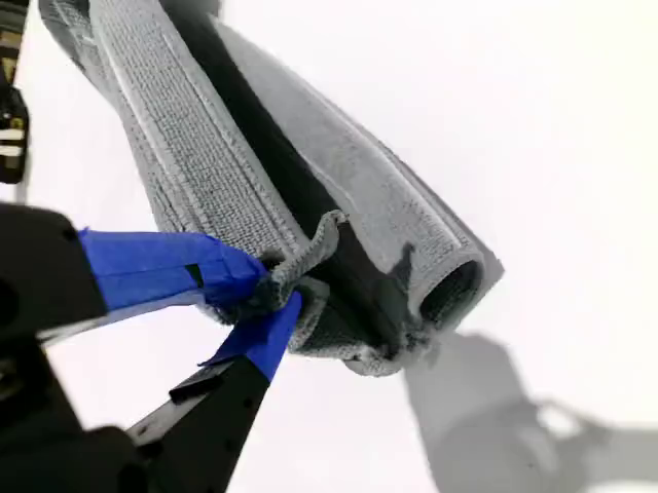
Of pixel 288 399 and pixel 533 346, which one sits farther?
pixel 288 399

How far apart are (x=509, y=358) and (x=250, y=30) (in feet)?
0.649

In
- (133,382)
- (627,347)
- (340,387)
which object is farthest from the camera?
(133,382)

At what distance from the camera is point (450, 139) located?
166 millimetres

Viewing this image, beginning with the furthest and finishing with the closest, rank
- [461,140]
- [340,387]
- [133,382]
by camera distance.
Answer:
[133,382] → [340,387] → [461,140]

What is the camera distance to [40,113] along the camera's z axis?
0.510 metres

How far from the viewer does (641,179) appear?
0.128m

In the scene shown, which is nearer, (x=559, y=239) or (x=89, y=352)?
(x=559, y=239)

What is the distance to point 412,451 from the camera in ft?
0.610

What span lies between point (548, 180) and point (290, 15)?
144mm

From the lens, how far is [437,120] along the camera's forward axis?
0.170 m

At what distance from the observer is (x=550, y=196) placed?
0.476 feet

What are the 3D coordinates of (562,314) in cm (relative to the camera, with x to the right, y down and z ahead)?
(7.2, 2.1, 14.6)

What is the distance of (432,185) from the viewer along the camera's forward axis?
173 mm

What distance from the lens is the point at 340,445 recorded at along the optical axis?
211mm

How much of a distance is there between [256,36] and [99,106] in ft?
0.689

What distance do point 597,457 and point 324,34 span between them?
190 millimetres

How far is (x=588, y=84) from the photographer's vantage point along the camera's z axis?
5.30 inches

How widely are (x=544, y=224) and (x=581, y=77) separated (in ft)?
0.145

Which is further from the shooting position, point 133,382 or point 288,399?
point 133,382

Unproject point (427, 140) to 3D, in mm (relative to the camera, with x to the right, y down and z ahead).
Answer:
(35, -40, 173)

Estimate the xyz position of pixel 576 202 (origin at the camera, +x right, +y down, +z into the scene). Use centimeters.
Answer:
(7.3, -1.3, 14.0)

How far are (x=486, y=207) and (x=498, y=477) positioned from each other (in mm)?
94
